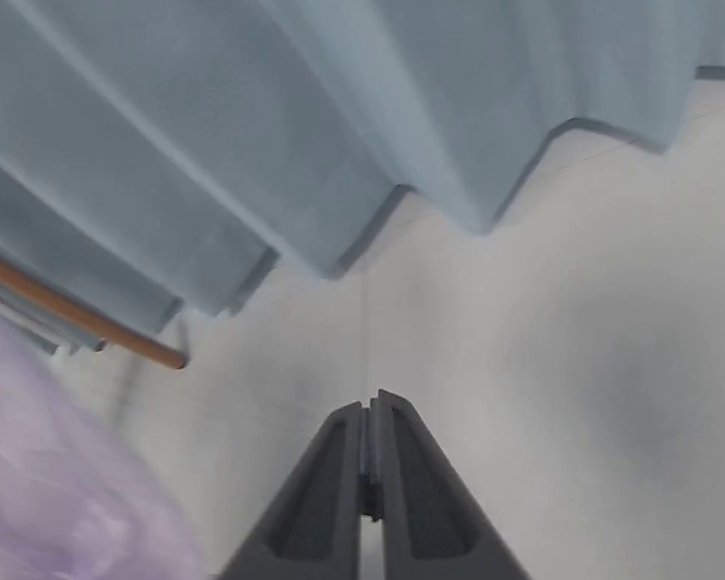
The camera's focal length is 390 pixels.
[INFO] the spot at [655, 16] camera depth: 0.190 meters.
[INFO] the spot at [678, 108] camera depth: 0.253 meters.
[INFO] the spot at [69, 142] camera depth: 0.310 meters.
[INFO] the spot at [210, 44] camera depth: 0.246 meters.
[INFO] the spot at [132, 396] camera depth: 0.605 meters.
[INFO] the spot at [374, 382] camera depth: 0.389 meters.
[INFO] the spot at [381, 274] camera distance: 0.443 meters.
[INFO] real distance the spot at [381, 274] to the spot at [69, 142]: 0.361 meters.
